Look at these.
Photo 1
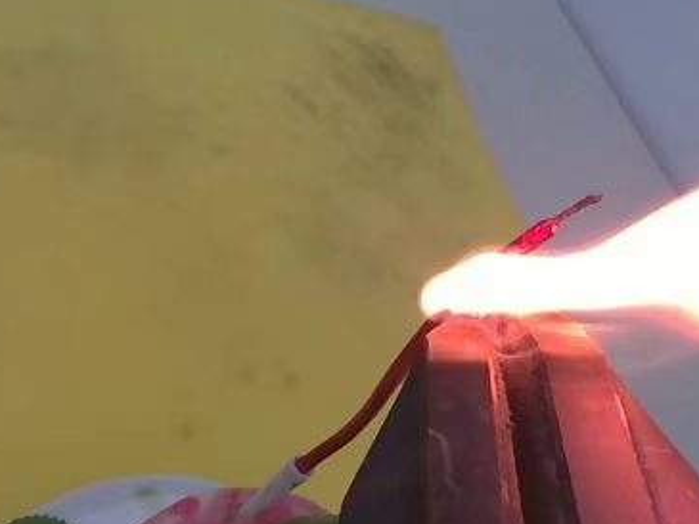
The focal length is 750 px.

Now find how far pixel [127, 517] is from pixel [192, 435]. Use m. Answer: 0.046 metres
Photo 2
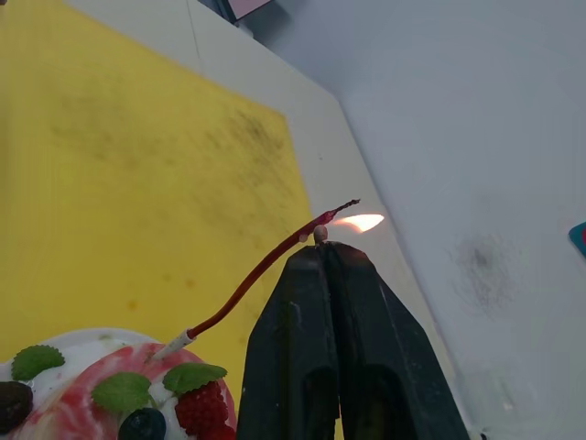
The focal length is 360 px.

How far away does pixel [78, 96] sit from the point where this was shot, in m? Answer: 0.274 metres
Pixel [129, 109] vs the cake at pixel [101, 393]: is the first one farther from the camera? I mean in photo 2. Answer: yes
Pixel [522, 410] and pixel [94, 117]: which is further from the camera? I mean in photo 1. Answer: pixel [94, 117]
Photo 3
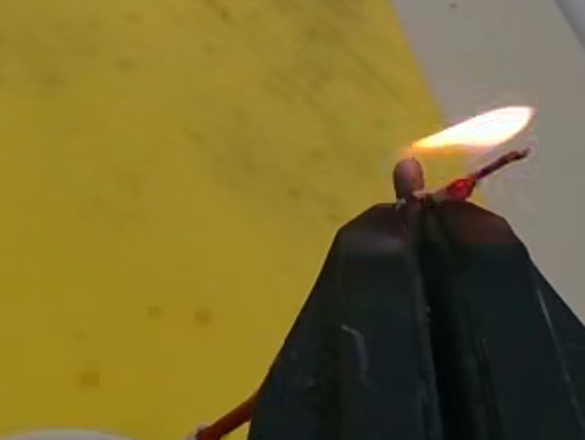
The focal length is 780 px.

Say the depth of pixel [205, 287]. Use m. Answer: 0.285 metres
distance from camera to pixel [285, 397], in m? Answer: 0.068 metres
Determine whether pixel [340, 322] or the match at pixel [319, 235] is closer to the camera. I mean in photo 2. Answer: pixel [340, 322]
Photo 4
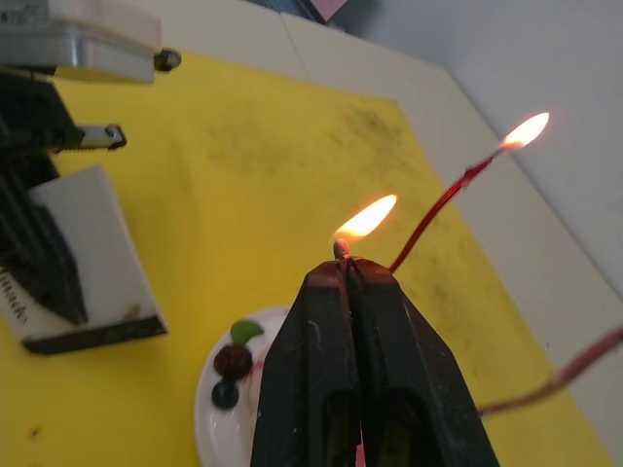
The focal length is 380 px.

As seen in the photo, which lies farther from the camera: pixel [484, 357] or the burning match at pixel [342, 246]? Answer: pixel [484, 357]
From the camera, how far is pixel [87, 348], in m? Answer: 0.175 metres
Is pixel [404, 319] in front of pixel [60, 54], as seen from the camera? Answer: yes
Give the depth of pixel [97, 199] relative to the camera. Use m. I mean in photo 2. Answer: 0.241 metres
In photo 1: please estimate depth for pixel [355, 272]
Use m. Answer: 0.335 metres
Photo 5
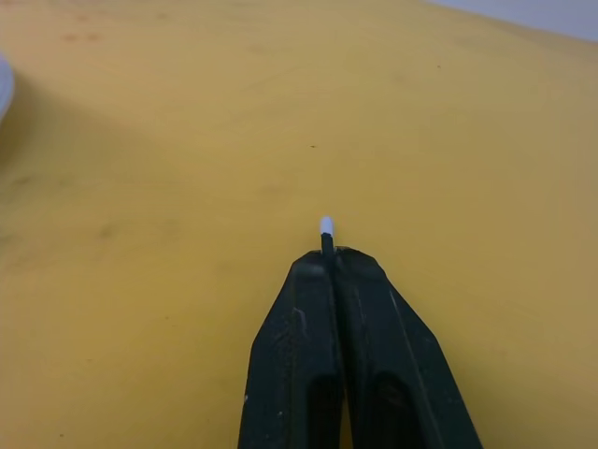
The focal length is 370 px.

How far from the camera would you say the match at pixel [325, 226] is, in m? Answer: 0.111 metres
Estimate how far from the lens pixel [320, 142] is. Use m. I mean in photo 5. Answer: 0.143 metres
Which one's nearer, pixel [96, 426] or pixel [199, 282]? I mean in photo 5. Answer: pixel [96, 426]
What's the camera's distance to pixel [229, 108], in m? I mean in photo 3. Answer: 0.343 metres
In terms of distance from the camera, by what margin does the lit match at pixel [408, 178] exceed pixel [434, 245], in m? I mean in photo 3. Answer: 0.021 metres
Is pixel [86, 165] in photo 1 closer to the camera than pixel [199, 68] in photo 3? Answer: yes
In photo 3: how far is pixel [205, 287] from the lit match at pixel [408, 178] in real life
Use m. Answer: 0.187 metres
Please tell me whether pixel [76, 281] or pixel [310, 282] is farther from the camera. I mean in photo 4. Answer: pixel [76, 281]
